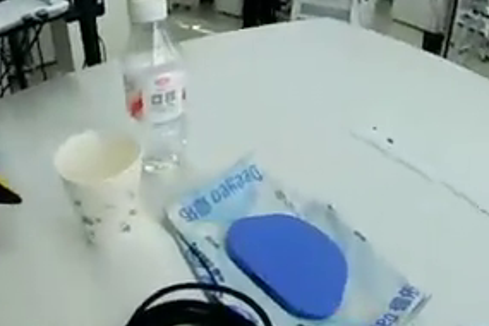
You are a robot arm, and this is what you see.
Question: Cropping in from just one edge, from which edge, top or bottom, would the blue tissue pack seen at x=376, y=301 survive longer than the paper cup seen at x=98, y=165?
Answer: Top

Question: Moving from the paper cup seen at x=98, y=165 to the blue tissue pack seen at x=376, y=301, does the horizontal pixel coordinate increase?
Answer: Yes

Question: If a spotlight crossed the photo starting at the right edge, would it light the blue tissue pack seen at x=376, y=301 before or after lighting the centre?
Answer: Before

